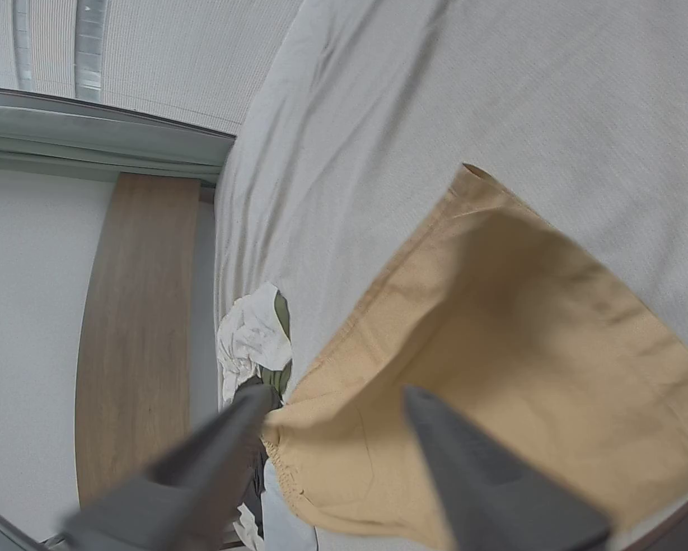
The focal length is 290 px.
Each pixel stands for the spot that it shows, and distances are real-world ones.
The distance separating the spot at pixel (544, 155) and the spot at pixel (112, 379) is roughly 118.1 cm.
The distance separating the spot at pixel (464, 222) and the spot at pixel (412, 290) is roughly 7.6 cm.
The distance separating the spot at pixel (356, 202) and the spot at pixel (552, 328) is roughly 24.6 cm.
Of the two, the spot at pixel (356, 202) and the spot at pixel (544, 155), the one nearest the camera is the spot at pixel (544, 155).
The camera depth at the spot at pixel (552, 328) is 15.4 cm.
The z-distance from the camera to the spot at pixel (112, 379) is 78.5 cm.
